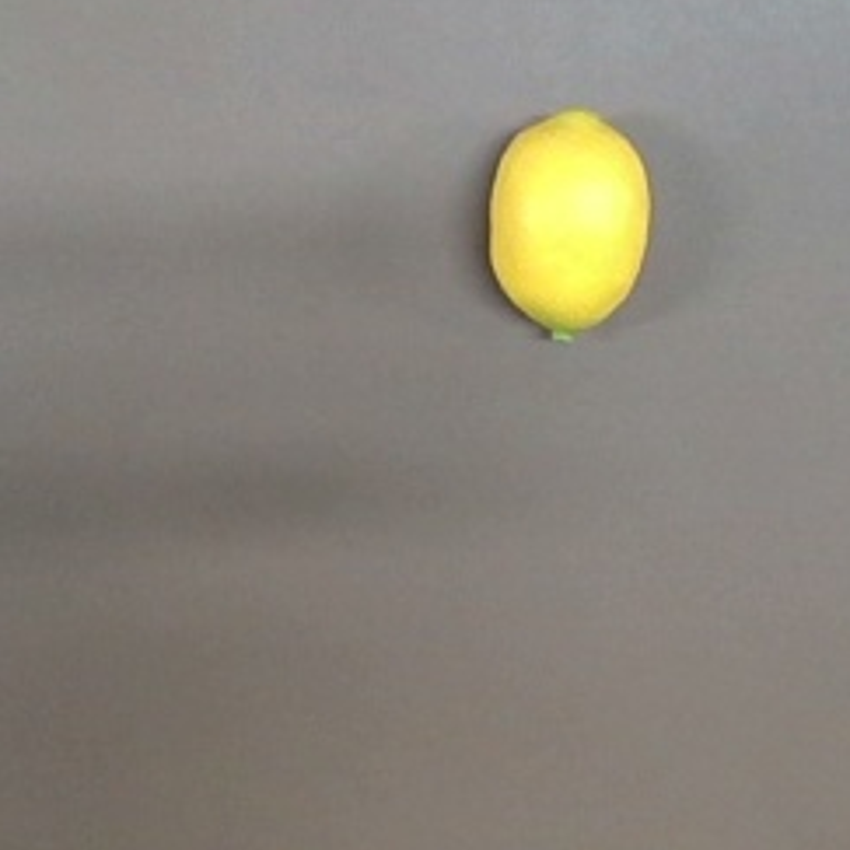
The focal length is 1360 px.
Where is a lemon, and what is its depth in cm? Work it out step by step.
Location: (571, 208)
Opposite edges: (570, 110), (570, 337)
Span in the image = 337 - 110 = 227 px
True span ~ 8.8 cm
Distance = focal length * true span / span in the image = 1360 * 8.8 / 227 = 52.7 cm
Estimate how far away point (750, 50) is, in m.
0.544
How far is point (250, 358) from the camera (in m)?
0.589
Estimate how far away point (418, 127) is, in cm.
55.9
